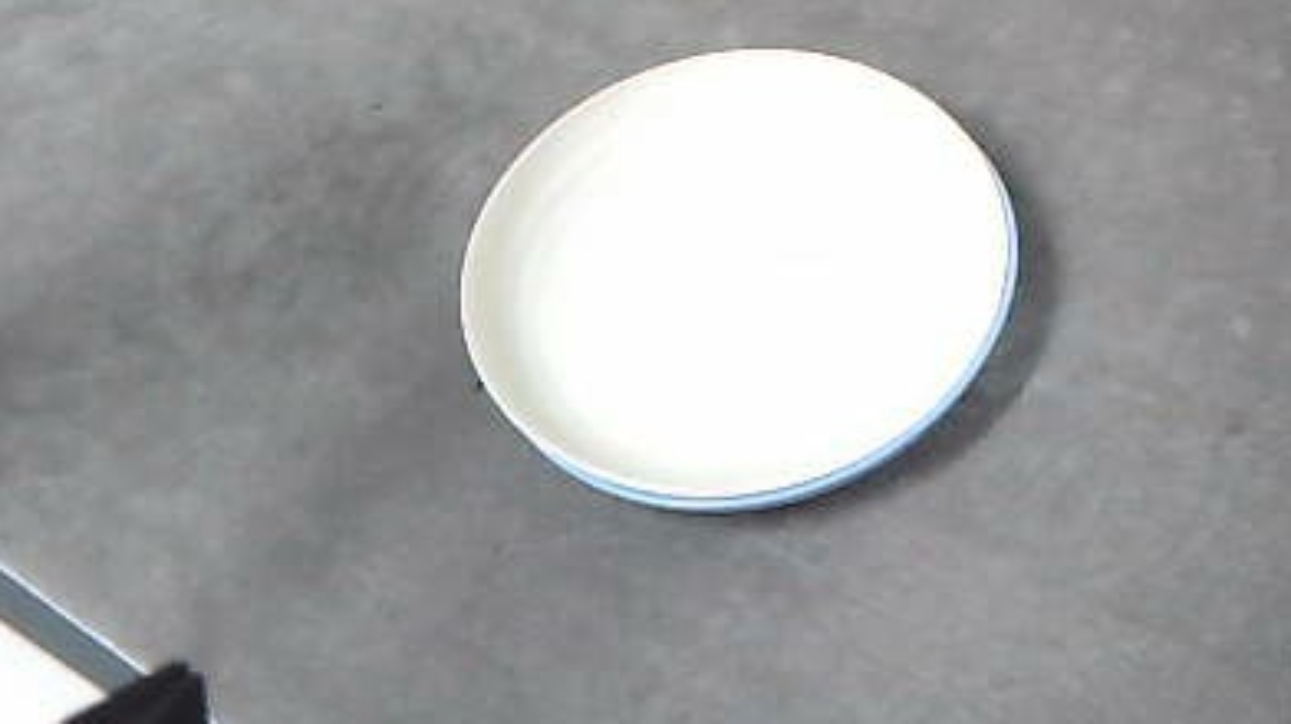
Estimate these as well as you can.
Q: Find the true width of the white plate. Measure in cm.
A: 19.6 centimeters
